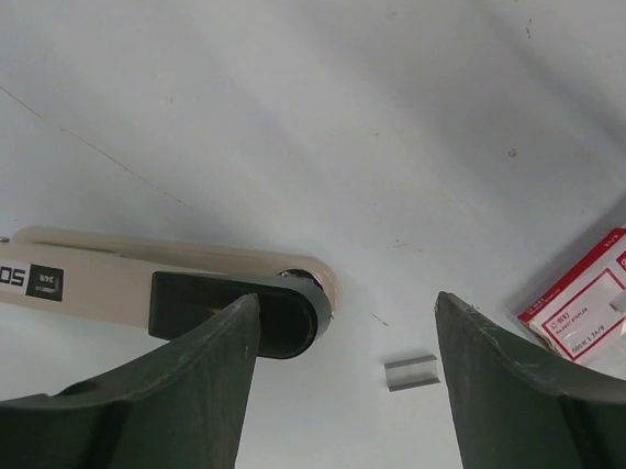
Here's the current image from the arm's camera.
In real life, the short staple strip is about 26 millimetres long.
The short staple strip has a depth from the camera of 221 millimetres.
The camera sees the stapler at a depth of 163 millimetres.
